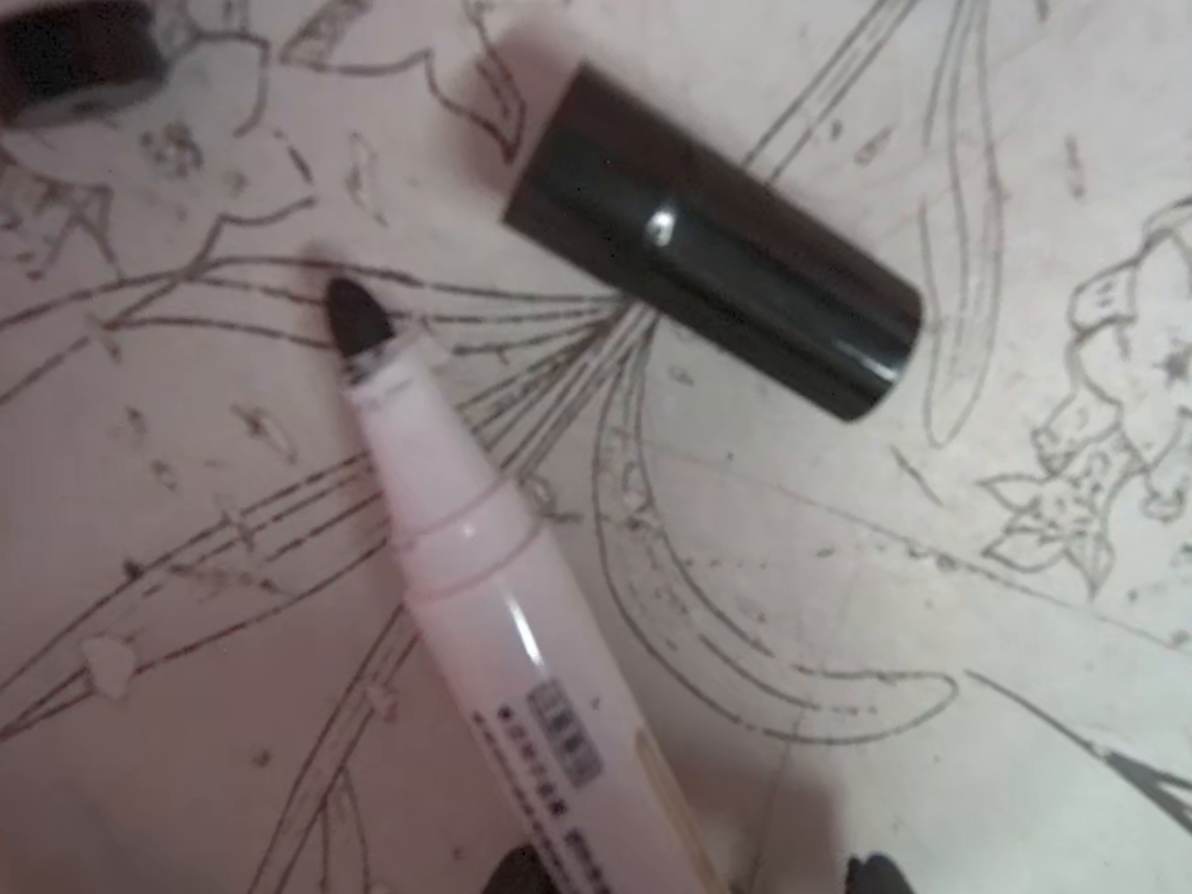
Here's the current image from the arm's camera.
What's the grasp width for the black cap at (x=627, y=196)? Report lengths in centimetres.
1.2 centimetres
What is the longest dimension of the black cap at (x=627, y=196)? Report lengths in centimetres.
3.3 centimetres
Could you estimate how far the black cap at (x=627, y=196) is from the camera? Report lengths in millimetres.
71 millimetres
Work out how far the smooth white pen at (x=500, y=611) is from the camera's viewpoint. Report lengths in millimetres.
77 millimetres
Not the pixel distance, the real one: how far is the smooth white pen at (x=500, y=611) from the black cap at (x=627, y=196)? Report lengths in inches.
1.3 inches
